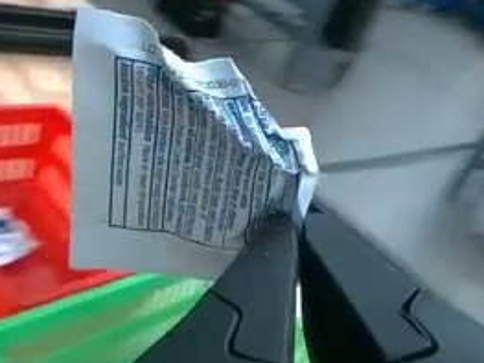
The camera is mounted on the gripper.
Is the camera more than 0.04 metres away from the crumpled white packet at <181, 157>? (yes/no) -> Yes
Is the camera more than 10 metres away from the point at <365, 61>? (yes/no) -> No
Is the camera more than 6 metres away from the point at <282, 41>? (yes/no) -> No
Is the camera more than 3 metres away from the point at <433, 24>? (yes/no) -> Yes
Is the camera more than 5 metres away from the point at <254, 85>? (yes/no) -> No
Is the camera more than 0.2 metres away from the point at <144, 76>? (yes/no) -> No
